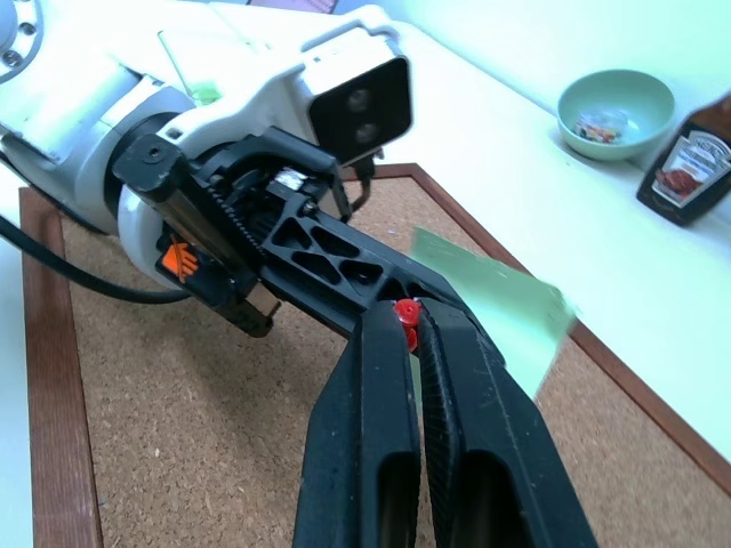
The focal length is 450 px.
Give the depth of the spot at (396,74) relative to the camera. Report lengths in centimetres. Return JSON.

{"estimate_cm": 15.8}

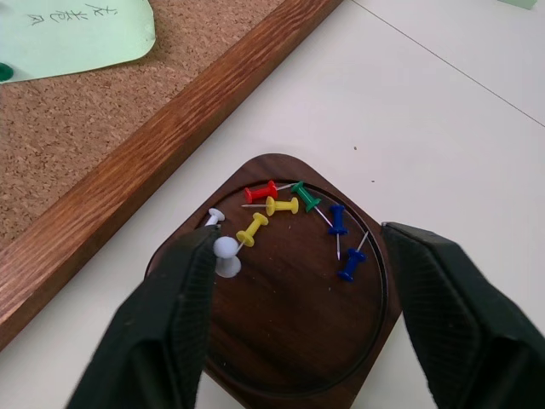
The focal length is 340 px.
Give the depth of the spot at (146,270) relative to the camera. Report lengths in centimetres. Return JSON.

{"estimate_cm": 13.1}

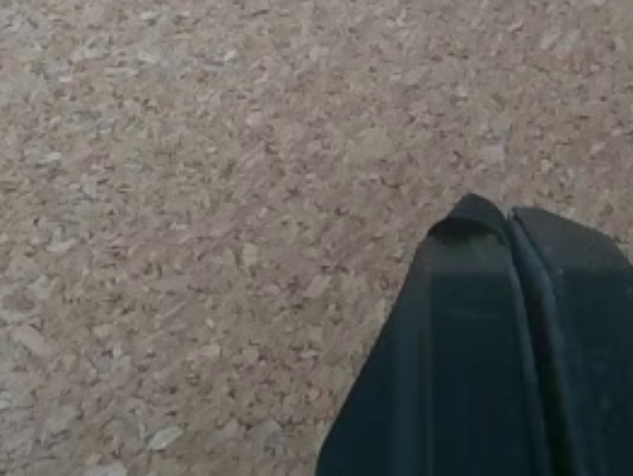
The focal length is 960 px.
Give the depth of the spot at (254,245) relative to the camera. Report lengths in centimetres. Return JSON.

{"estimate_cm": 11.7}

